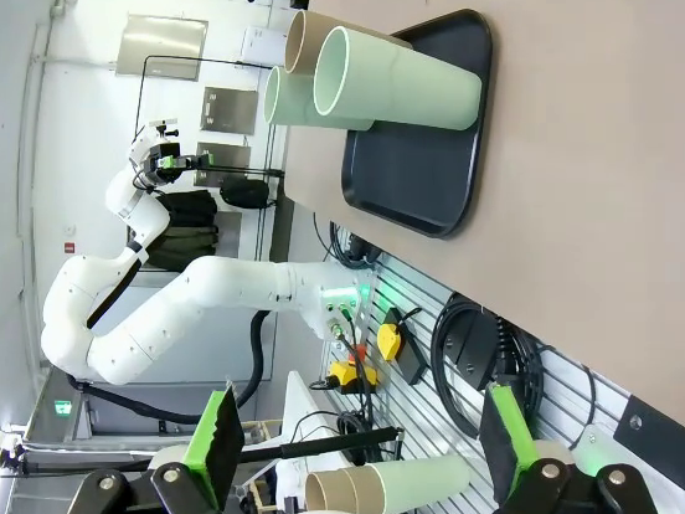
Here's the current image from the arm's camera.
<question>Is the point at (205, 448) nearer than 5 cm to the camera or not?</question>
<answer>No</answer>
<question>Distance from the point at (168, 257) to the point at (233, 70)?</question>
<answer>Just about 186.3 cm.</answer>
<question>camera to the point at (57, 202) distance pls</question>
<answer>The camera is 368.7 cm from the point at (57, 202).</answer>
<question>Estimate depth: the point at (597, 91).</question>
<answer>Its depth is about 30.3 cm.</answer>
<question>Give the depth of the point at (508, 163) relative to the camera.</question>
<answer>It's roughly 40.2 cm from the lens.</answer>
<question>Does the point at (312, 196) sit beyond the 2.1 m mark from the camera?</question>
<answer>No</answer>
